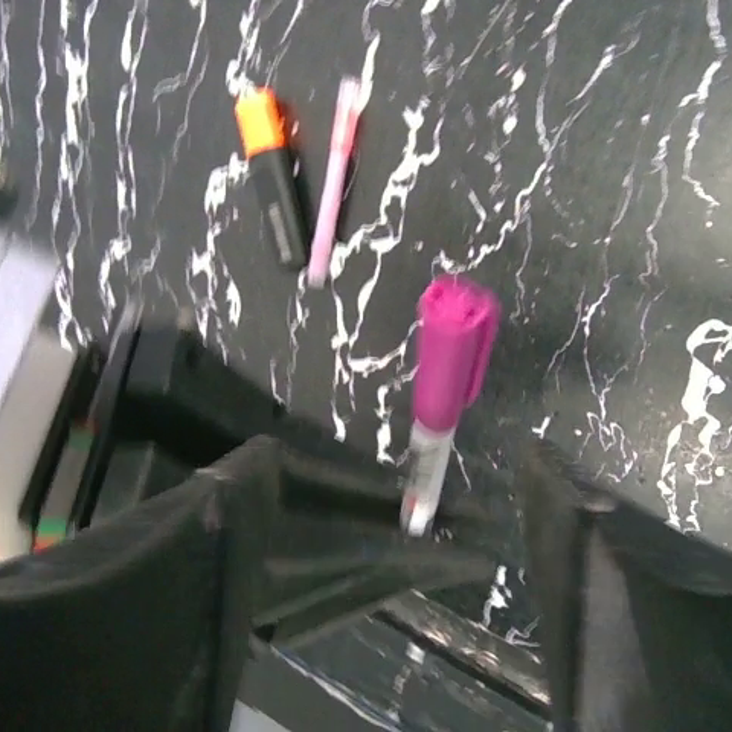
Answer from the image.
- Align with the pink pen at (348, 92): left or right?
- From what I can see, left.
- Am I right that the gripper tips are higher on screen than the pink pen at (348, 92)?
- No.
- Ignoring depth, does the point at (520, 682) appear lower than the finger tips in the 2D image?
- Yes.
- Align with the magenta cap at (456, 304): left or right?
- From what I can see, right.
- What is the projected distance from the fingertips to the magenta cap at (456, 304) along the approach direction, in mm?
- Estimated 8 mm.
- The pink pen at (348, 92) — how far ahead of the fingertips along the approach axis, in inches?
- About 11.1 in, forward only.
